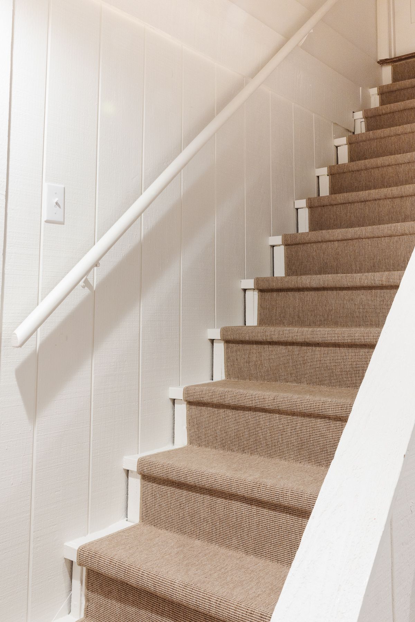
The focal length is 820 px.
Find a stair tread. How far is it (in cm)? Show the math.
Location: (238, 474)
Edge pixels: (139, 460), (320, 488)
Apparent size = √((320 − 139)² + (488 − 460)²) = 183 px
Actual size ≈ 48.6 cm
Distance = focal length × actual size / apparent size = 820 × 48.6 / 183 = 217.8 cm
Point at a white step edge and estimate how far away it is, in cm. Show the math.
Location: (91, 537)
Edge pixels: (63, 553), (132, 522)
Apparent size = √((132 − 63)² + (553 − 522)²) = 76 px
Actual size ≈ 20.5 cm
Distance = focal length × actual size / apparent size = 820 × 20.5 / 76 = 221.2 cm
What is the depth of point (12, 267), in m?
2.143
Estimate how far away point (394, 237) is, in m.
2.817
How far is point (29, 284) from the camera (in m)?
2.176
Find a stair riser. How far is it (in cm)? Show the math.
Location: (223, 520)
Edge pixels: (142, 498), (299, 540)
Apparent size = √((299 − 142)² + (540 − 498)²) = 163 px
Actual size ≈ 42.7 cm
Distance = focal length × actual size / apparent size = 820 × 42.7 / 163 = 214.8 cm
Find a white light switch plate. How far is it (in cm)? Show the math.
Location: (54, 203)
Edge pixels: (53, 183), (55, 224)
Apparent size = √((55 − 53)² + (224 − 183)²) = 41 px
Actual size ≈ 11.1 cm
Distance = focal length × actual size / apparent size = 820 × 11.1 / 41 = 222.0 cm
